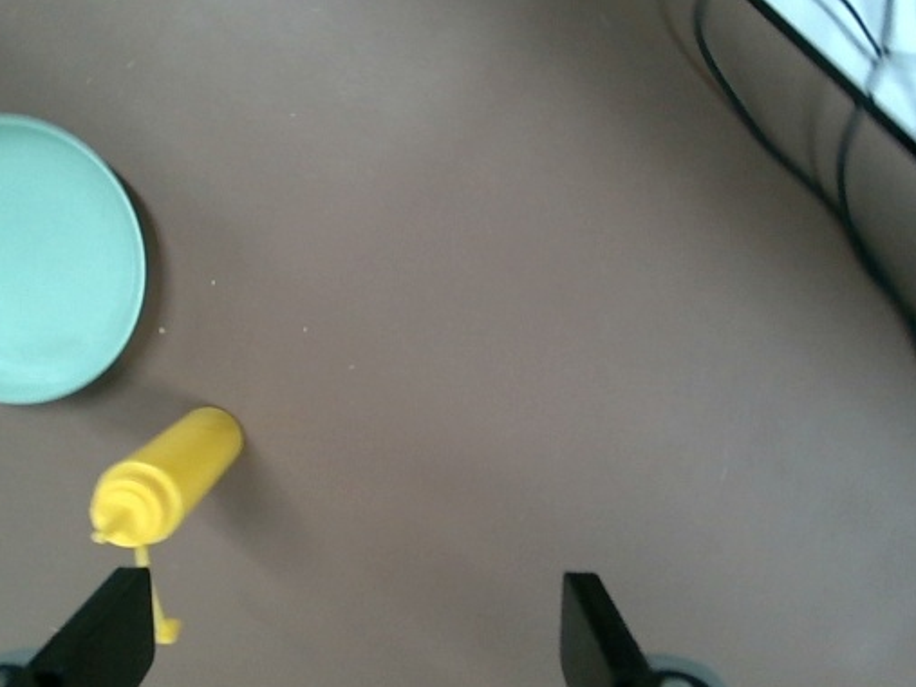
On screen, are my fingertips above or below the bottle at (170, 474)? below
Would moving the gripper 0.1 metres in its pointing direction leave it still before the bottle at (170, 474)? yes
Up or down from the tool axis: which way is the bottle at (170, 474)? down
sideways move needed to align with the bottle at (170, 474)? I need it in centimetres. 12 centimetres left
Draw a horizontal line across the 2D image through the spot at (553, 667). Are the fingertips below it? no
